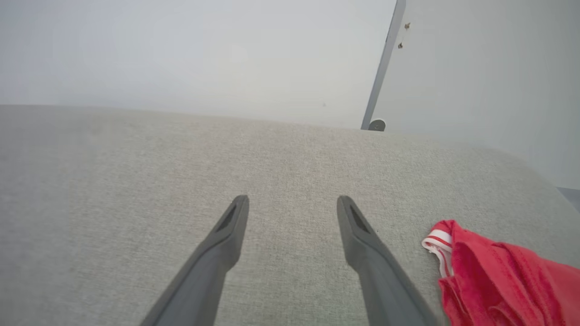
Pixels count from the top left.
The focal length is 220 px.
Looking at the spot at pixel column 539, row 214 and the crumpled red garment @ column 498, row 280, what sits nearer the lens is the crumpled red garment @ column 498, row 280.
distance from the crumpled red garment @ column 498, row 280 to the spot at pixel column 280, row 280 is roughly 15 cm
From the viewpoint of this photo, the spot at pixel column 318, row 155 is 29 cm away.
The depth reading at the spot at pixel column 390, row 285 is 7 cm.
